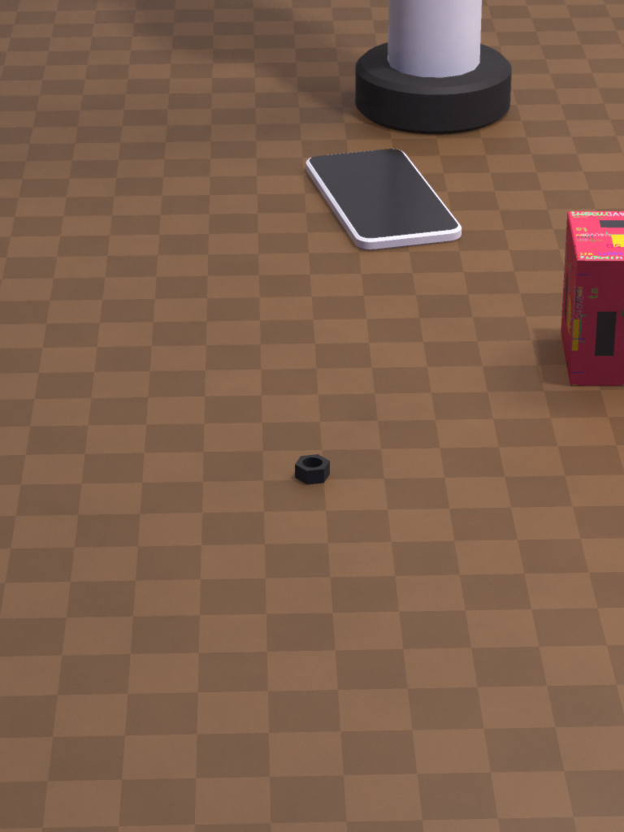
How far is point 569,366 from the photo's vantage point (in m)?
1.323

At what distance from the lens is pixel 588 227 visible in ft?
4.322

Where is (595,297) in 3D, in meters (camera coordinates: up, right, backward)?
(0.065, 0.156, -1.291)

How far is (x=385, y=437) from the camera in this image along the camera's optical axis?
126.6 cm

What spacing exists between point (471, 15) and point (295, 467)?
53.1 cm

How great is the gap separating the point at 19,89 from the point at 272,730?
816mm

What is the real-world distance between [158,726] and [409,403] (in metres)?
0.324

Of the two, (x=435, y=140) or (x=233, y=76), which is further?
(x=233, y=76)

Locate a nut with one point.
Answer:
(312, 469)

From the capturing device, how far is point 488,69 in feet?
5.462

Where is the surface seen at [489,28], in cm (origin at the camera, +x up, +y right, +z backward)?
(30.4, 13.9, -184.6)

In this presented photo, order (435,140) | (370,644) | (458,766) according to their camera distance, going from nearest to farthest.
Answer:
(458,766) → (370,644) → (435,140)

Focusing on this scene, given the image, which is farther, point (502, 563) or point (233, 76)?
point (233, 76)

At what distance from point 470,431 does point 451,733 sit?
0.275 m

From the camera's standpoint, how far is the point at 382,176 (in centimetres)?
156.2

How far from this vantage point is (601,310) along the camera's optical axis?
4.246ft

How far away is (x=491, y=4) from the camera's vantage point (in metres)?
1.898

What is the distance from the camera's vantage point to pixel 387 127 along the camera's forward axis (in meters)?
1.659
